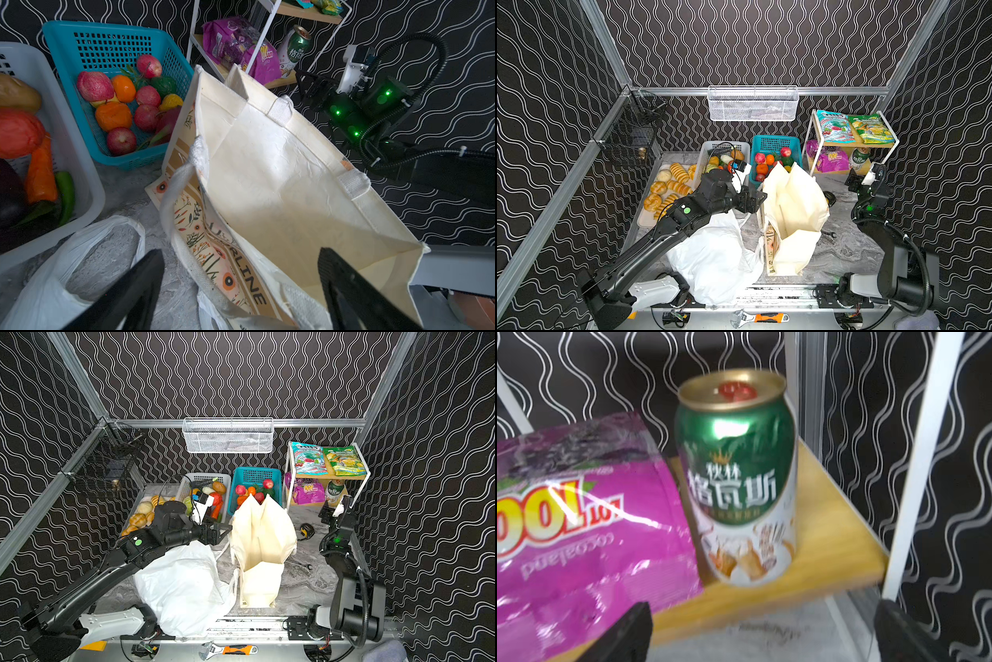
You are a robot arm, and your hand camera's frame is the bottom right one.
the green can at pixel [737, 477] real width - 5.7 centimeters
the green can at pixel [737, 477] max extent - 12.0 centimeters
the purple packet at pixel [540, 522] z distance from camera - 14.2 centimeters
